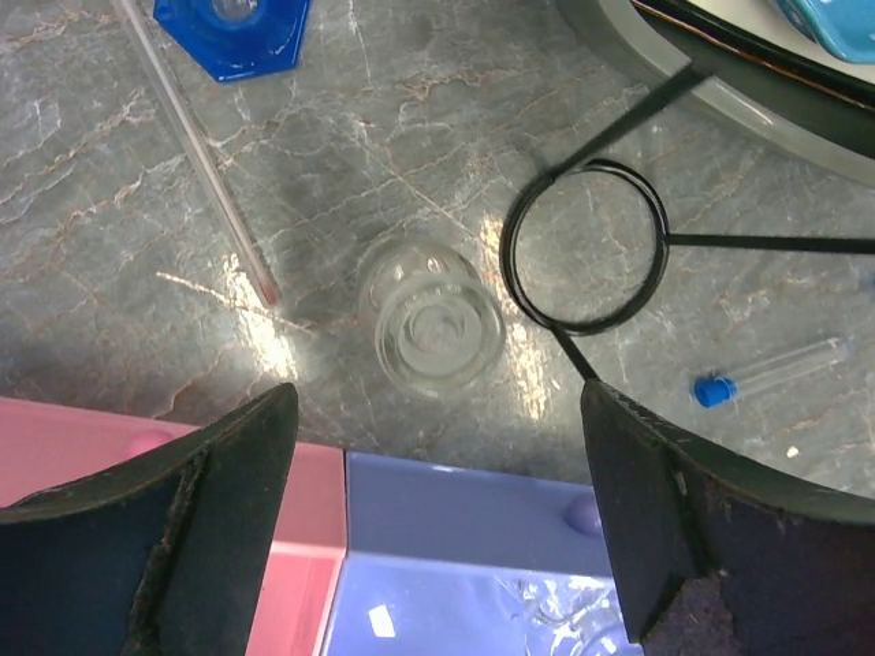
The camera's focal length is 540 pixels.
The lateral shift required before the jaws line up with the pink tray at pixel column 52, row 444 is 144 mm left.
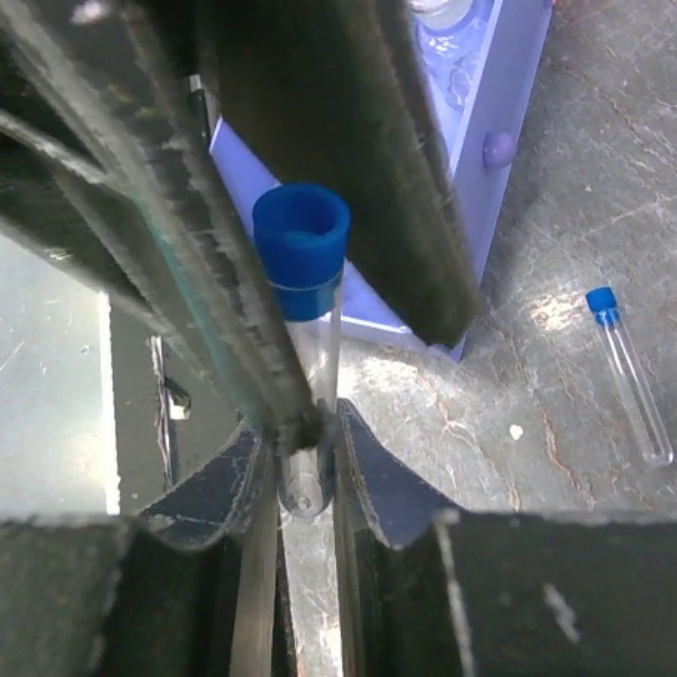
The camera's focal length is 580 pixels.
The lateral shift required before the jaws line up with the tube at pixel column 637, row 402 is 157 mm right.
